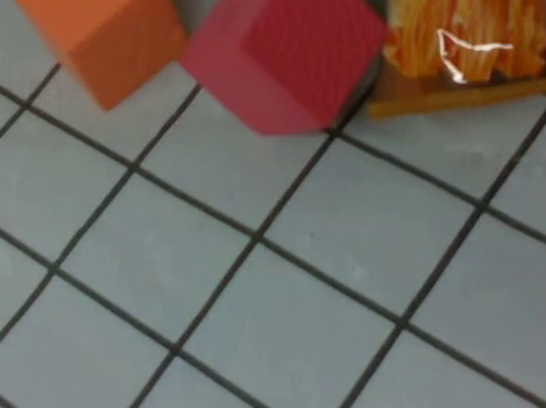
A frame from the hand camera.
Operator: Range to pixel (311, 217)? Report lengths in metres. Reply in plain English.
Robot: The camera is separated from pixel (311, 217) by 0.279 m.
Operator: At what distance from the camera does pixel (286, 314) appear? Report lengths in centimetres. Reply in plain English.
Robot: Along the camera's viewing axis, pixel (286, 314) is 26.8 cm out.
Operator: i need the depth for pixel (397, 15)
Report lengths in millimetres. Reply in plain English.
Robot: Pixel (397, 15) appears at a camera distance of 279 mm.
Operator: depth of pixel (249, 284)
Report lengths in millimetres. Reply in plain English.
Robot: The camera sees pixel (249, 284) at a depth of 274 mm.
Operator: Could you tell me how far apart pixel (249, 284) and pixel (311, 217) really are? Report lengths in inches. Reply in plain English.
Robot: Measured in 3D, the distance from pixel (249, 284) to pixel (311, 217) is 1.0 in.
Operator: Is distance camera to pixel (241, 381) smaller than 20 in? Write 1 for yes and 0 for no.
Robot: 1
